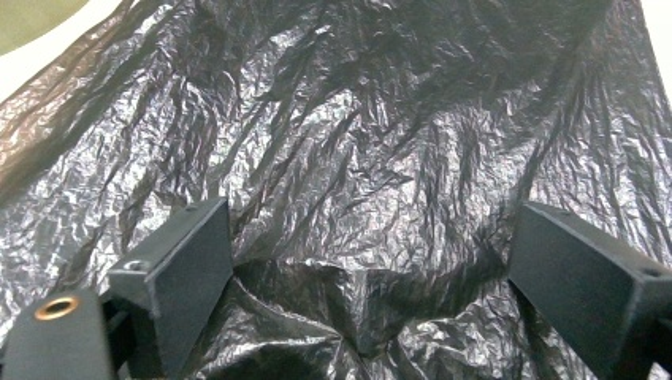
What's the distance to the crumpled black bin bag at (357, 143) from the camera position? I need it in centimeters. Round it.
Its depth is about 13 centimeters.
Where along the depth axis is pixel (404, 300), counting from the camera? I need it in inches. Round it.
It's 4 inches away.
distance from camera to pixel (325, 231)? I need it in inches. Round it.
About 4 inches.
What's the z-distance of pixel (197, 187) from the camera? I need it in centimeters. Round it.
About 12 centimeters from the camera.
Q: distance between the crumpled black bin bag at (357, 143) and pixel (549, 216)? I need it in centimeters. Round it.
It's about 7 centimeters.
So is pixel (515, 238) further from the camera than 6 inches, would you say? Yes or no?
no
